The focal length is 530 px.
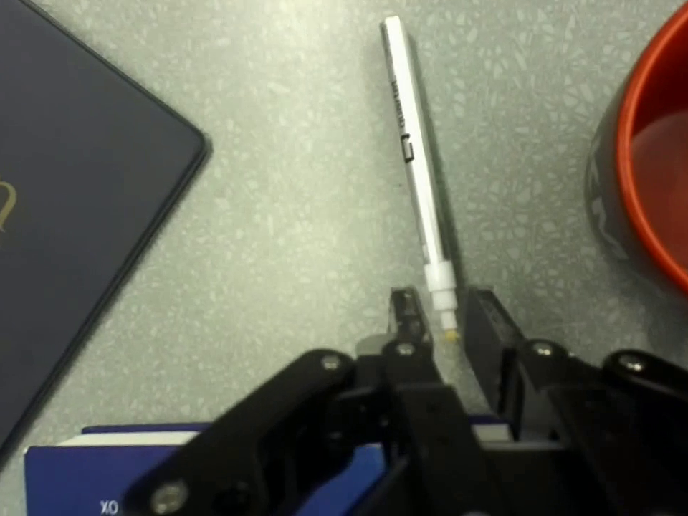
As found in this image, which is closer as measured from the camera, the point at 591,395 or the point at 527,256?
the point at 591,395

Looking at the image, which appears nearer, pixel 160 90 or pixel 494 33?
pixel 494 33

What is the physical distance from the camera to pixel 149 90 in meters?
0.250

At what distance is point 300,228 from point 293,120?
4.8 centimetres

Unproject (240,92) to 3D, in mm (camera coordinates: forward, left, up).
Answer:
(238, 47, 75)

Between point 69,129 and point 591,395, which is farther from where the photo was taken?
point 69,129

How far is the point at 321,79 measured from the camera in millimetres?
228

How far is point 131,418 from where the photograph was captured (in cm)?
25.1

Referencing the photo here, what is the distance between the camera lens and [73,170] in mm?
250

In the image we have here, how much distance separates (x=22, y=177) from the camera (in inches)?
10.02

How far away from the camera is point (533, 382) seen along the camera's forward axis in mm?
112

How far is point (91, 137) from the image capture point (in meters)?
0.248

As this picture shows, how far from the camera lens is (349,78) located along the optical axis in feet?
0.739

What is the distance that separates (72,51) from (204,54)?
6.5 centimetres

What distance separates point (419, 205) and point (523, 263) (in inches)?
1.84

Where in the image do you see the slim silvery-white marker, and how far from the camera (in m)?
(416,158), 0.208 m

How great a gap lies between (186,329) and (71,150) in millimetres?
101

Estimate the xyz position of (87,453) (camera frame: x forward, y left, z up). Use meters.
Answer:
(0.215, 0.105, -0.080)
